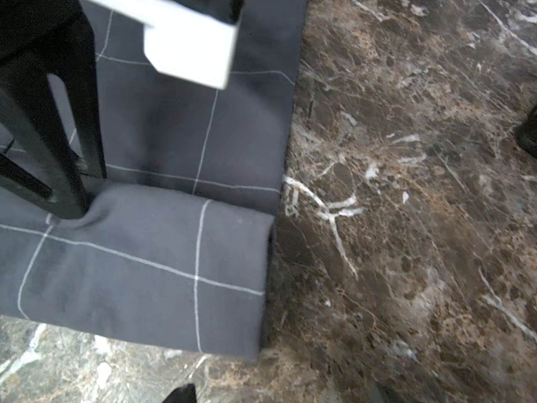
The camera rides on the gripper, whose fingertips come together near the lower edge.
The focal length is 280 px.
[request] How close are the fingertips to the pillowcase at column 141, row 273, distance-wise?
[reply] 108 mm
